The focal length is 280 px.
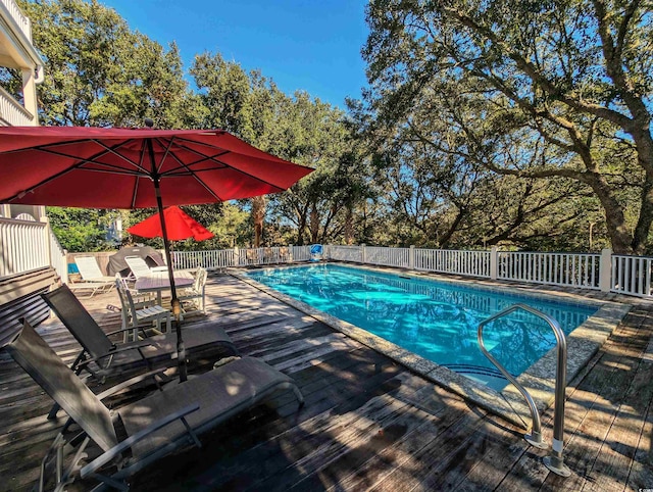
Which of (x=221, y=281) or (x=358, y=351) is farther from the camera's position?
(x=221, y=281)

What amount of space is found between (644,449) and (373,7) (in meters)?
10.4

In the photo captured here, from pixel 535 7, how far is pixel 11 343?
881 centimetres

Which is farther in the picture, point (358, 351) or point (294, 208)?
point (294, 208)

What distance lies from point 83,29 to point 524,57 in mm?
17293

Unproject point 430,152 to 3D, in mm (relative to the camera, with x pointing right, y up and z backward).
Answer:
(4807, 4334, -12852)

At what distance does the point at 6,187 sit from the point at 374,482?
3264 mm

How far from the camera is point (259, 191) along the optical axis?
10.3ft

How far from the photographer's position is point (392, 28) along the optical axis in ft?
26.2

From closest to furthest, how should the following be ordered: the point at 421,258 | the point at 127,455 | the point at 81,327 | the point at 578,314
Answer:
the point at 127,455
the point at 81,327
the point at 578,314
the point at 421,258

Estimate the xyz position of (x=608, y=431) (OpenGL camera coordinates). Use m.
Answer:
(2.09, -1.37, -2.05)

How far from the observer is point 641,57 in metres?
6.50

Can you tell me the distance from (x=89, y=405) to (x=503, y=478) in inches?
97.1

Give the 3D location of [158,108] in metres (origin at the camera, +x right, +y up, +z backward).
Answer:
(-8.02, 6.56, -13.23)

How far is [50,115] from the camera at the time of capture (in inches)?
478

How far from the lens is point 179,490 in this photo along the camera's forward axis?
5.20 ft

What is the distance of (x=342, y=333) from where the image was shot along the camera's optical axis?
13.1ft

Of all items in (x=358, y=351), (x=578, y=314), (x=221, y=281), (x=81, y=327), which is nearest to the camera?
(x=81, y=327)

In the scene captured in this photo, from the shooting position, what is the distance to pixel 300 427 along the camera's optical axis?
6.85 ft

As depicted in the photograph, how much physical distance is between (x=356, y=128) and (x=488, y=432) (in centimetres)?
1232

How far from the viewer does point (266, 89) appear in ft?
48.6

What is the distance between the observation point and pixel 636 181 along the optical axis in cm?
876

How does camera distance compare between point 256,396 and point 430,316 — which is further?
point 430,316
